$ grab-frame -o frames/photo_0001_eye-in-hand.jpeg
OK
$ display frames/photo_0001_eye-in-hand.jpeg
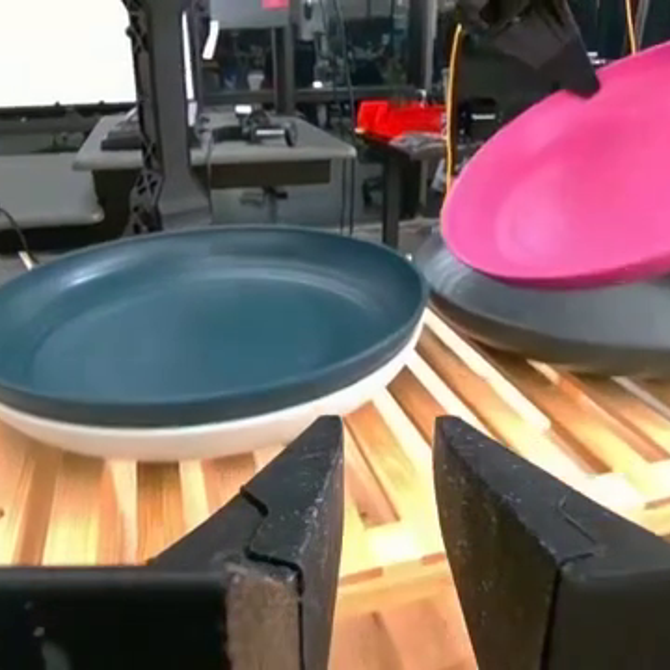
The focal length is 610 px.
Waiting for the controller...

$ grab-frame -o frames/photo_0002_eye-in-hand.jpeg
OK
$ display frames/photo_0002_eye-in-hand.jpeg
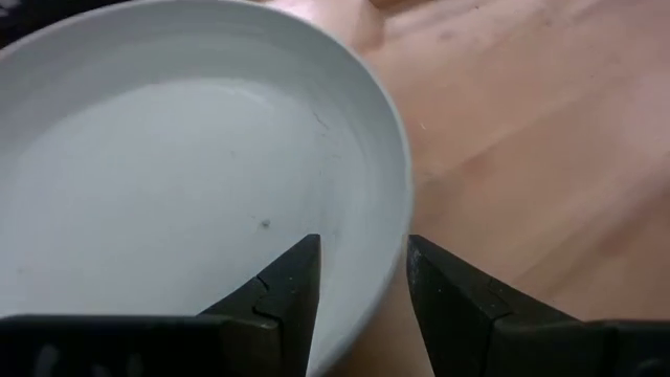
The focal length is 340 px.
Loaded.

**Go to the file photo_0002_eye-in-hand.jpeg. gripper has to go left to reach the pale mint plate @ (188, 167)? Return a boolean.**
True

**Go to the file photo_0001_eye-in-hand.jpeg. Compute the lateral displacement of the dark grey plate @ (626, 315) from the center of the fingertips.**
Right 13.3 cm.

